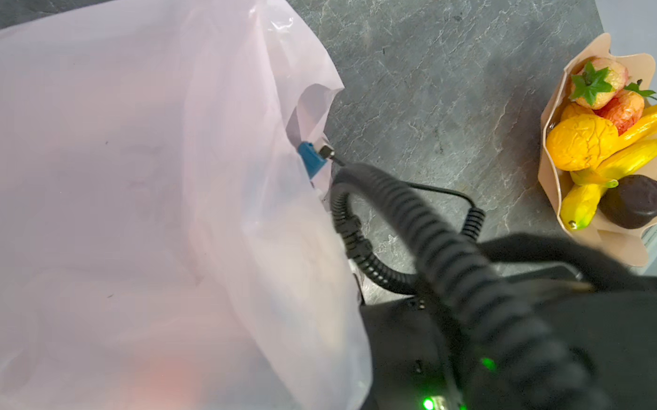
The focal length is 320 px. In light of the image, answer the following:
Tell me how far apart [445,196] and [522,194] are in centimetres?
12.1

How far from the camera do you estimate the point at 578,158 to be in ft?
1.180

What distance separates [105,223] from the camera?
0.226 meters

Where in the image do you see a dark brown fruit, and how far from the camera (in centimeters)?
(632,202), 36.5 centimeters

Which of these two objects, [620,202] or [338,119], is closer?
[338,119]

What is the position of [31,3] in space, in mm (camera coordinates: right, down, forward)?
(-202, -129, 219)

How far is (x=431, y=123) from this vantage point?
1.106ft

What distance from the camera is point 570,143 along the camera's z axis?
1.175ft

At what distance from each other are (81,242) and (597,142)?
499mm

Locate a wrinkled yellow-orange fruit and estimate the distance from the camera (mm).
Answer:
(582, 143), 353 mm

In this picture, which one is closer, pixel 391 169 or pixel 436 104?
pixel 391 169

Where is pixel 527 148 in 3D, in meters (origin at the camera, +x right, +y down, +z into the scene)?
(0.249, -0.066, 0.391)

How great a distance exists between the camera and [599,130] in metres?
0.345

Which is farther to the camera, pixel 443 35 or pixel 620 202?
pixel 620 202

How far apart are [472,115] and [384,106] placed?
115 mm

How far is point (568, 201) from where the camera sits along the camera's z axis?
361mm

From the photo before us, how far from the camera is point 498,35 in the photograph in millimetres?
372

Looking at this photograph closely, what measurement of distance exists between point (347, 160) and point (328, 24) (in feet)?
0.395

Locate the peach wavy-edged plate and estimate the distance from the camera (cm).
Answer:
(551, 194), 34.2 cm

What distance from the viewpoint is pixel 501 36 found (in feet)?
1.227
